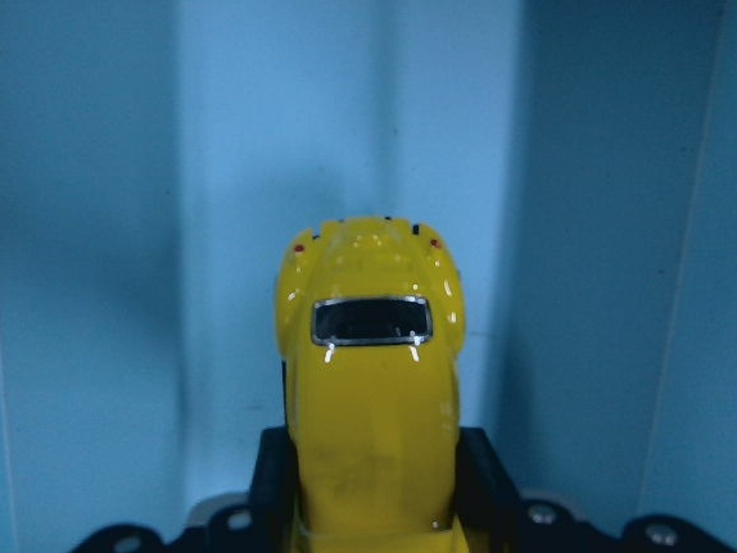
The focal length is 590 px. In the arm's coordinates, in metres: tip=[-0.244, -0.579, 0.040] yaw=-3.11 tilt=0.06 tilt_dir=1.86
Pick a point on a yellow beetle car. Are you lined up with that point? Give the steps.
Yellow beetle car: pixel (370, 317)
Going straight down, the gripper lands at: (374, 466)
Error right in the picture ≈ -0.002 m
Error up in the picture ≈ 0.048 m
Picture right, in the arm's axes = (cos(yaw), sin(yaw)) = (cos(-3.11), sin(-3.11)) = (-1.000, -0.032)
Picture up, in the arm's axes = (-sin(yaw), cos(yaw)) = (0.032, -1.000)
Move = error right × picture right + error up × picture up = -0.002 × (-1.000, -0.032) + 0.048 × (0.032, -1.000) = (0.004, -0.048) m
Target = tip + move = (-0.244, -0.579) + (0.004, -0.048) = (-0.240, -0.627) m
Length of the move = √(0.004² + (-0.048)²) = 0.048 m
Lined up (within 0.02 m)? 0.048 ≥ 0.02, so no
